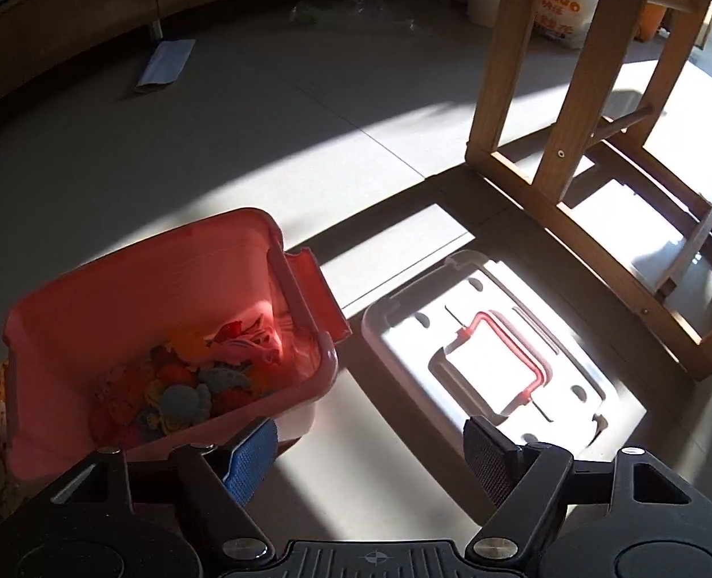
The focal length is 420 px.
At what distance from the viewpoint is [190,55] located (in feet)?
3.048

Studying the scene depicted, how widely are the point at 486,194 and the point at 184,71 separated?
29.95 inches

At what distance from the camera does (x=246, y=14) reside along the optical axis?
3.613 feet

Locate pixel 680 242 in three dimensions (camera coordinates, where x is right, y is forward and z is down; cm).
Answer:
(59.0, 61.0, -9.9)

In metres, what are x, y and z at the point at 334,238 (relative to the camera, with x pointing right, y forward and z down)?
(-0.029, 0.565, -0.067)

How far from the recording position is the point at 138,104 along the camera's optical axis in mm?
790

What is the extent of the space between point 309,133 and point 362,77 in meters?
0.243

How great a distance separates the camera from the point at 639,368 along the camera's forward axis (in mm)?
463

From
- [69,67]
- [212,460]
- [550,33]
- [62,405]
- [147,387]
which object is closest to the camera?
[212,460]

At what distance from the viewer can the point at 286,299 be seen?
1.059 feet

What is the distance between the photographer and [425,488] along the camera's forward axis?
1.255ft

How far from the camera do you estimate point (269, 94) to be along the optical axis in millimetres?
791

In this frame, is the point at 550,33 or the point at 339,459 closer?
the point at 339,459

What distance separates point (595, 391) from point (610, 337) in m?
0.105

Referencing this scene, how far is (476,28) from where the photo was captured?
109.6cm

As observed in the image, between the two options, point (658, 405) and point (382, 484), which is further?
point (658, 405)

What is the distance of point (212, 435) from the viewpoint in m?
0.254

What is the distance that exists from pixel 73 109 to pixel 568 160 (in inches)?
41.34

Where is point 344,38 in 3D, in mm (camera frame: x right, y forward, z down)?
(-35, 975, -656)

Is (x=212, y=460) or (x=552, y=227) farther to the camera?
(x=552, y=227)

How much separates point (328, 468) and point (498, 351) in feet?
0.741

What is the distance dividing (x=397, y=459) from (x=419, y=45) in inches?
38.98

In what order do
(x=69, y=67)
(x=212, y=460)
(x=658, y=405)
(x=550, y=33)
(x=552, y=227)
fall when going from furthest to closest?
(x=550, y=33), (x=69, y=67), (x=552, y=227), (x=658, y=405), (x=212, y=460)
